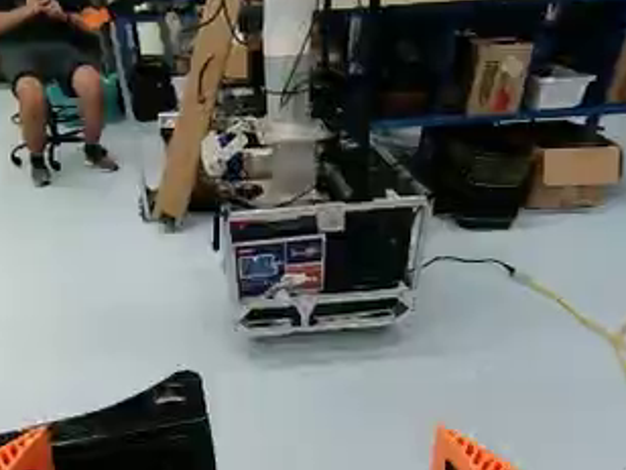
- Find which of the spot at pixel (572, 147) and the spot at pixel (240, 416) lies farther from the camera.
= spot at pixel (572, 147)
- How far do you reckon the spot at pixel (425, 430) is from the spot at pixel (240, 416)? Measure in cm.
= 48
- From where the camera is, is the spot at pixel (468, 265) the more distant one compared to the spot at pixel (271, 375)?
= yes
- For the spot at pixel (468, 251) and the spot at pixel (59, 355), whose distance to the camera is larger?
= spot at pixel (468, 251)
- i need the depth for the spot at pixel (425, 430)
Measure in cm.
= 122
- distance from the spot at pixel (468, 251) to the spot at pixel (271, 375)? Measure in cm.
= 107
- How long would a straight line from the spot at pixel (572, 147) to the spot at pixel (468, 265) be? Measure in cm.
= 78
